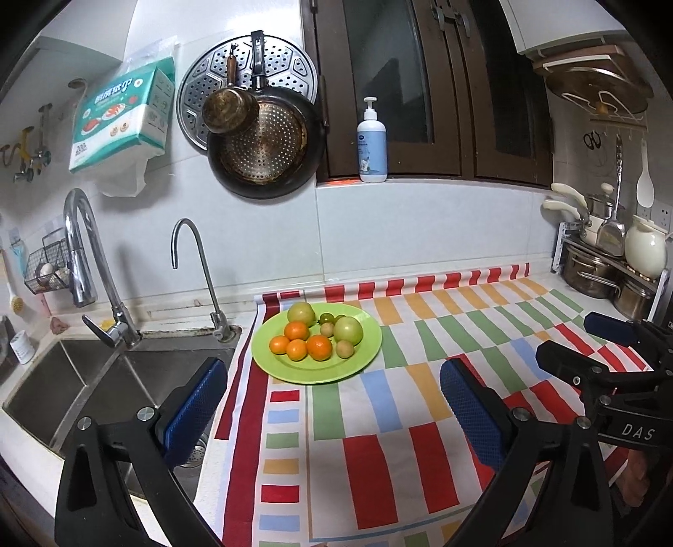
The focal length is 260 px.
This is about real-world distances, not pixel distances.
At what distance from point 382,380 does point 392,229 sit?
32.1cm

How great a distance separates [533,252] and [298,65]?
0.767 m

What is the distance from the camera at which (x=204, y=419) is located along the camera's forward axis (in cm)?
8.3

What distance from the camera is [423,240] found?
0.549 metres

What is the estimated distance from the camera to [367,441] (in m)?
0.257

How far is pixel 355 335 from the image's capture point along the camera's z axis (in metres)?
0.405

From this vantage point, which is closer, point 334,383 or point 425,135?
point 334,383

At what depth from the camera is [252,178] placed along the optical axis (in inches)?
16.70

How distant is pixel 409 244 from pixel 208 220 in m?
0.435

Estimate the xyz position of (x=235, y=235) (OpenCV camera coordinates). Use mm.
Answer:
(-204, -105, 505)

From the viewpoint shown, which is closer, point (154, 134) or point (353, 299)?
point (154, 134)

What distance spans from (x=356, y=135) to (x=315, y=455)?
0.584 metres

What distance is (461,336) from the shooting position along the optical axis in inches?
16.15

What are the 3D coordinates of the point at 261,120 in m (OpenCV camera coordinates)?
(-0.126, -0.288, 0.372)

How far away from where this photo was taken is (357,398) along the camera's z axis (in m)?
0.319

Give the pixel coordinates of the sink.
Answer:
(76, 379)

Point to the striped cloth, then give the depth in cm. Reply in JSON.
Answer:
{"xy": [379, 421], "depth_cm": 28.2}

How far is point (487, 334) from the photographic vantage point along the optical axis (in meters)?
0.406
